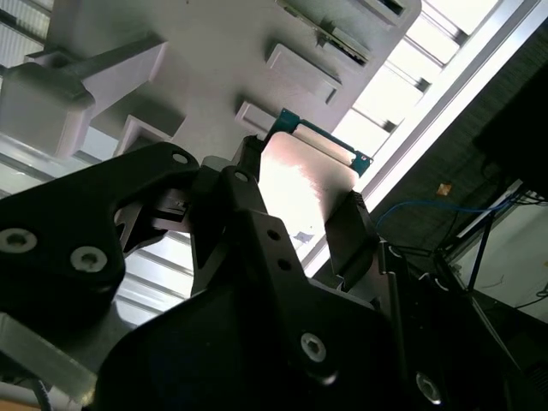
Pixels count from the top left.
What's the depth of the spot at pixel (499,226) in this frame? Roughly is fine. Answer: Depth: 1115 millimetres.
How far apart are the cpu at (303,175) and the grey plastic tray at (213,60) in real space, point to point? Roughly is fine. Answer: Roughly 144 millimetres.
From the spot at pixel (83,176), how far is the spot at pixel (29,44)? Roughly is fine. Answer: Roughly 238 millimetres in a straight line.
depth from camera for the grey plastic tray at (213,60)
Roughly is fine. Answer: Approximately 244 millimetres.
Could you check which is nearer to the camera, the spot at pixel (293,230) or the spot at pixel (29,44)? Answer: That would be the spot at pixel (293,230).
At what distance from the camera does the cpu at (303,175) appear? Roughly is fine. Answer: Roughly 148 millimetres.
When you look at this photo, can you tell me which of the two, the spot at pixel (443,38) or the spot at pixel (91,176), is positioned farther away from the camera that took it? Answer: It's the spot at pixel (443,38).
